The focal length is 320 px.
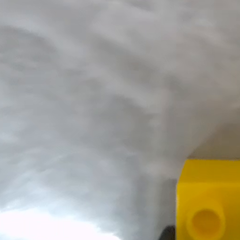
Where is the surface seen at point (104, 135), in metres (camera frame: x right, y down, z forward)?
(-0.004, 0.004, 0.107)

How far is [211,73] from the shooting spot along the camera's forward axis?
3.74 inches

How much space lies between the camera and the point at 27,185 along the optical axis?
0.116m

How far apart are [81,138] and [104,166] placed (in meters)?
0.011

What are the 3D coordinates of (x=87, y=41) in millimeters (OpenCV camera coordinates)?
(-9, -23, 103)

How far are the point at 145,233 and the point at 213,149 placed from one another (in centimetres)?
3.3

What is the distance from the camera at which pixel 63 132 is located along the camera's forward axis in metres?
0.110

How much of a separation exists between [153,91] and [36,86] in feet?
0.118

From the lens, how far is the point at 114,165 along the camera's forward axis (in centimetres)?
10.8

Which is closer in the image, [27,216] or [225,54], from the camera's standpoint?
[225,54]

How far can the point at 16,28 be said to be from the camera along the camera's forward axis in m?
0.108

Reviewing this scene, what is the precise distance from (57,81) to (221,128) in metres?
0.052

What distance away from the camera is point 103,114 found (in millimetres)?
106

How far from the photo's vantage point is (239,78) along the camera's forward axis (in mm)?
93

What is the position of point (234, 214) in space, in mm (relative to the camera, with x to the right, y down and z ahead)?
(29, 22, 79)

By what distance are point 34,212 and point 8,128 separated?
0.085 feet

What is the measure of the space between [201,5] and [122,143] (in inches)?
1.86

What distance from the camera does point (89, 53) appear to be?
104mm

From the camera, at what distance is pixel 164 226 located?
0.107 m
